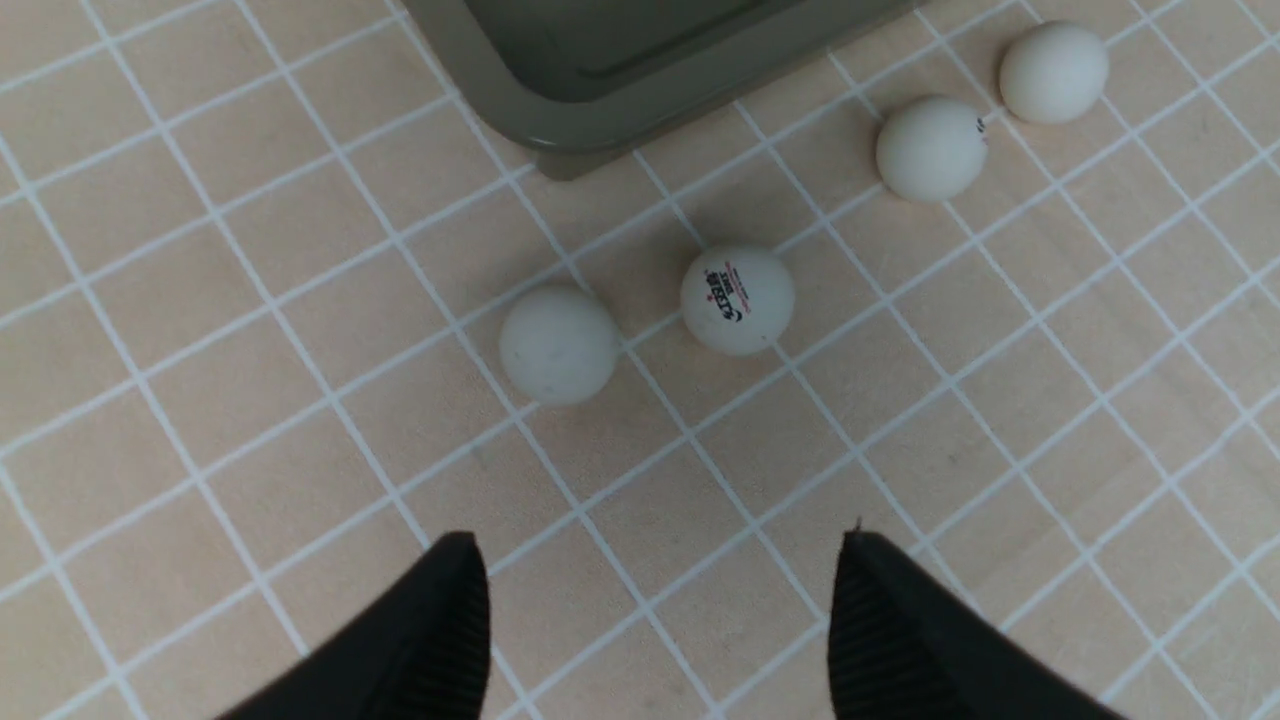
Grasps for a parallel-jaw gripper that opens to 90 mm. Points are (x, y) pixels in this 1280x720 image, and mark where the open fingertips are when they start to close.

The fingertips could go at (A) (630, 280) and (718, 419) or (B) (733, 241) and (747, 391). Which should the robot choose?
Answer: B

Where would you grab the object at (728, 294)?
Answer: [[657, 266], [795, 361]]

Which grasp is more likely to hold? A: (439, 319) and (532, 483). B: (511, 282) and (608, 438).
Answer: B

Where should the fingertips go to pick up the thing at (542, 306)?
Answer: [[468, 342], [642, 377]]

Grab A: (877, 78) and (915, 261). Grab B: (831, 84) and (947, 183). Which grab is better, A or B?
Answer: A

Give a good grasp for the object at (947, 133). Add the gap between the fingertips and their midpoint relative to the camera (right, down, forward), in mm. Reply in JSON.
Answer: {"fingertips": [[856, 119], [974, 217]], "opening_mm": 61, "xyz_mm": [107, -81, 360]}

